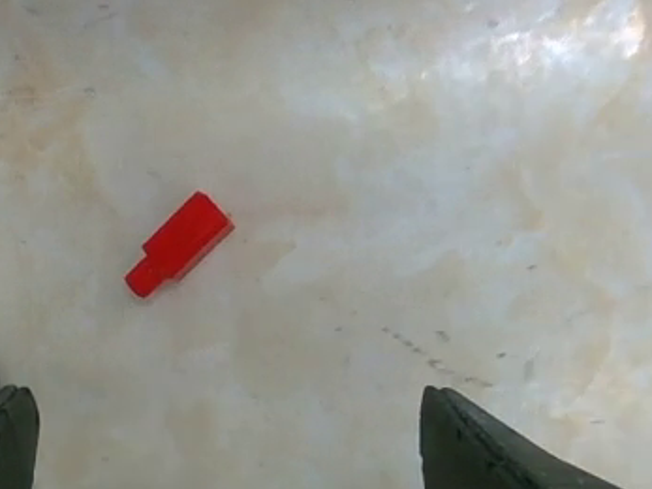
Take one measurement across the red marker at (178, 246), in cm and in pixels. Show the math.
Actual span: about 3.4 cm
Opposite edges: (133, 291), (217, 208)
Span in the image = sqrt((217 - 133)^2 + (291 - 208)^2) = 118 px
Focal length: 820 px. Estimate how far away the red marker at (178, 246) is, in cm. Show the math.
Distance = focal length * actual span / span in the image = 820 * 3.4 / 118 = 23.6 cm
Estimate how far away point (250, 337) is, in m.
0.235
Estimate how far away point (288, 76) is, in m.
0.233
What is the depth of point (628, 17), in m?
0.210
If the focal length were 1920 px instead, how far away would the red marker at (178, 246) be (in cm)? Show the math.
Distance = focal length * actual span / span in the image = 1920 * 3.4 / 118 = 55.3 cm
